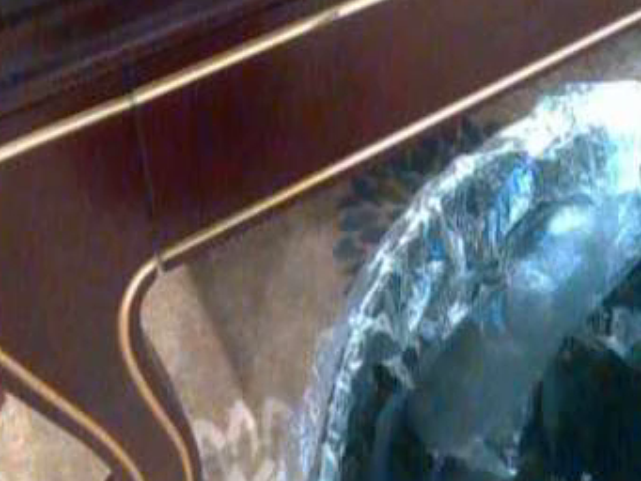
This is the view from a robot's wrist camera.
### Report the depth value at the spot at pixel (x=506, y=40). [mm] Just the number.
458

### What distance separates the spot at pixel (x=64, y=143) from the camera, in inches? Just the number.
11.9

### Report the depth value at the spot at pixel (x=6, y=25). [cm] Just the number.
24.6

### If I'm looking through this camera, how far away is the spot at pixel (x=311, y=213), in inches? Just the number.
33.5

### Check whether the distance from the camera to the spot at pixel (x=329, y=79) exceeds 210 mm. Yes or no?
yes

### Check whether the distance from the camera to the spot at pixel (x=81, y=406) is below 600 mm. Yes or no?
yes

